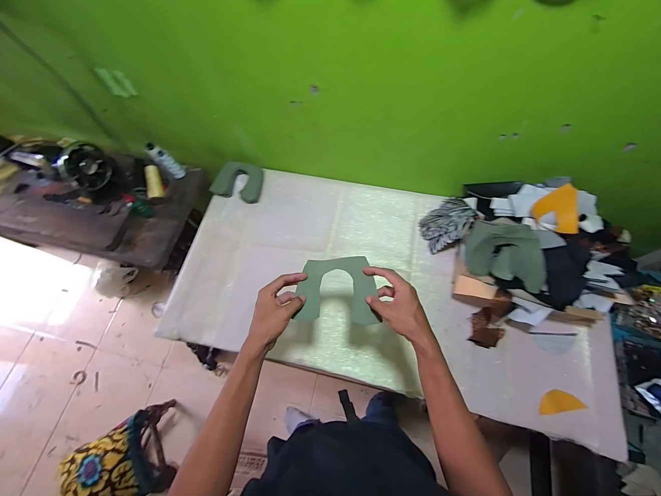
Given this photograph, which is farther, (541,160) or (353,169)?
(353,169)

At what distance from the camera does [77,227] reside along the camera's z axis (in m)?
0.914

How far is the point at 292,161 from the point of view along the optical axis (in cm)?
94.3

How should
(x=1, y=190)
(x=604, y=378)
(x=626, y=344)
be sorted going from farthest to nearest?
(x=1, y=190) > (x=626, y=344) > (x=604, y=378)

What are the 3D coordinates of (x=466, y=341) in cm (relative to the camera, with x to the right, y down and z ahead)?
(36.0, 24.7, 73.8)

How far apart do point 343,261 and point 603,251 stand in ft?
2.048

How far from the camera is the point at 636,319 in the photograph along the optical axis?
2.660 feet

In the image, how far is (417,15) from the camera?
0.480 metres

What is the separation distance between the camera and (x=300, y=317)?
20.04 inches

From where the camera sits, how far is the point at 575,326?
0.728 meters

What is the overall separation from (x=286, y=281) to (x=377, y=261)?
16.26 inches

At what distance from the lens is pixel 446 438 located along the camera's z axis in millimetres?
401

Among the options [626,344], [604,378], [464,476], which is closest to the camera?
[464,476]

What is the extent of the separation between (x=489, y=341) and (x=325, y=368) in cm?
44.1

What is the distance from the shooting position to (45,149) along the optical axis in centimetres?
83.5

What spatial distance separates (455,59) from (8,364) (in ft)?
8.347

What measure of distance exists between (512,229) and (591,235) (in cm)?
18.5

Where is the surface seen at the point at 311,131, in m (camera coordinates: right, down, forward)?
(-0.055, -0.332, 0.792)

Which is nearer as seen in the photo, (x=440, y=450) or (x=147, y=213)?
(x=440, y=450)

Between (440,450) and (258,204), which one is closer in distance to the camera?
(440,450)

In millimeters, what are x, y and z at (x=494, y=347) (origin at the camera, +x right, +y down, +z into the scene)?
(432, 262, 733)

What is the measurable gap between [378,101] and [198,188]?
69.2cm

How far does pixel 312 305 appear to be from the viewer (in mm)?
516
